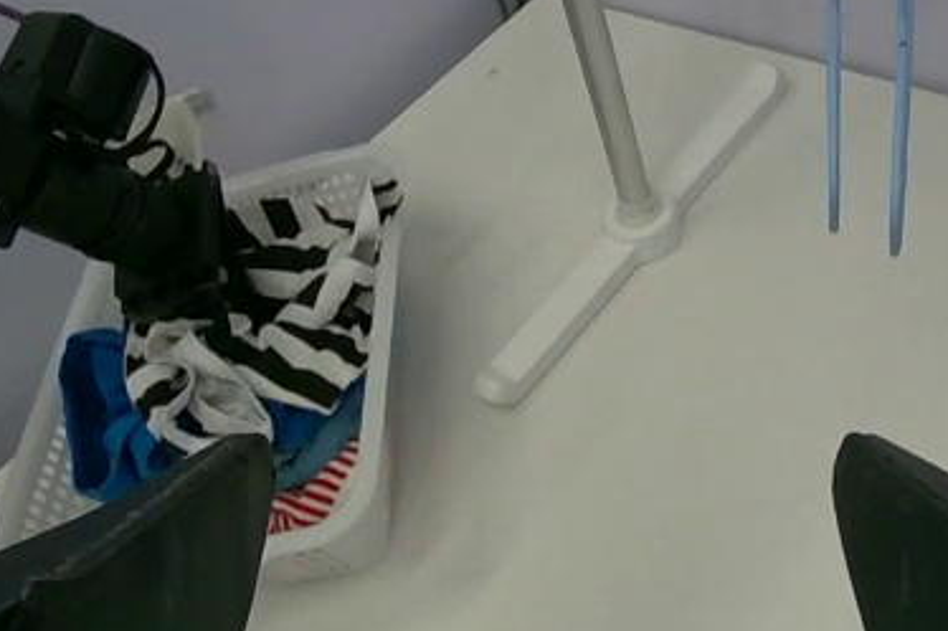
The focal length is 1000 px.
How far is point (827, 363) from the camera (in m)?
0.645
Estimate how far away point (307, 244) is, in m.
0.695
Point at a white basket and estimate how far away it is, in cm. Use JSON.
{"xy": [345, 543], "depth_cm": 58.8}
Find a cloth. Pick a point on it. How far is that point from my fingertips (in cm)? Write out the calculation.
Where the fingertips would meet: pixel (550, 457), depth: about 14.9 cm
Cloth: pixel (290, 335), depth: about 63.1 cm
Ahead = object depth - fingertip depth = 63.1 - 14.9 = 48.2 cm
Right of the fingertips: about -17.1 cm
Down from the fingertips: about -1.4 cm
Distance = sqrt(ahead^2 + right^2 + down^2) = sqrt(48.2^2 + (-17.1)^2 + (-1.4)^2) = 51.2 cm
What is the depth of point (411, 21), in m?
0.996
